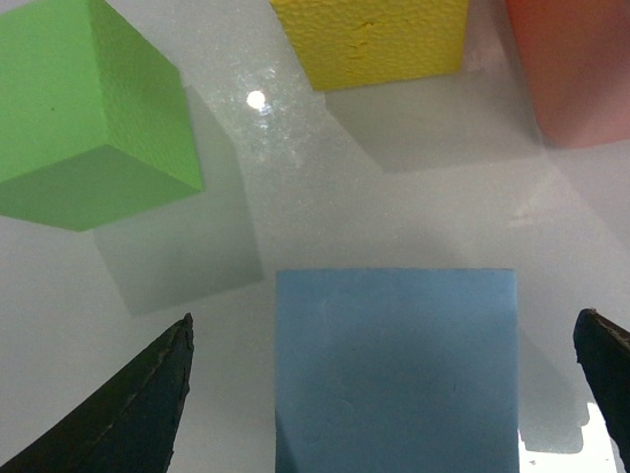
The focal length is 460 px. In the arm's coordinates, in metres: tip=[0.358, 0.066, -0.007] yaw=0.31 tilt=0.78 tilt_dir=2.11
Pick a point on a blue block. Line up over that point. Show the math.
Blue block: at (397, 360)
Spot straight below the gripper: (367, 326)
Gap right in the image ≈ 0.007 m
Gap up in the image ≈ -0.008 m
Image right, in the arm's axes = (cos(yaw), sin(yaw)) = (cos(0.31), sin(0.31)) = (0.952, 0.305)
Image up, in the arm's axes = (-sin(yaw), cos(yaw)) = (-0.305, 0.952)
Move = gap right × image right + gap up × image up = 0.007 × (0.952, 0.305) + (-0.008) × (-0.305, 0.952) = (0.009, -0.005) m
New position = tip + move = (0.358, 0.066) + (0.009, -0.005) = (0.367, 0.061) m
Distance to move = √(0.009² + (-0.005)²) = 0.010 m
Lined up to begin with (within 0.02 m)? 0.010 < 0.02, so yes
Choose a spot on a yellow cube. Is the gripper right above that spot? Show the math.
Yellow cube: at (370, 10)
Spot straight below the gripper: (367, 326)
Gap right in the image ≈ 0.000 m
Gap up in the image ≈ 0.096 m
Image right, in the arm's axes = (cos(yaw), sin(yaw)) = (cos(0.31), sin(0.31)) = (0.952, 0.305)
Image up, in the arm's axes = (-sin(yaw), cos(yaw)) = (-0.305, 0.952)
Move = gap right × image right + gap up × image up = 0.000 × (0.952, 0.305) + 0.096 × (-0.305, 0.952) = (-0.029, 0.091) m
New position = tip + move = (0.358, 0.066) + (-0.029, 0.091) = (0.329, 0.157) m
Distance to move = √((-0.029)² + 0.091²) = 0.096 m
Lined up (within 0.02 m)? 0.096 ≥ 0.02, so no
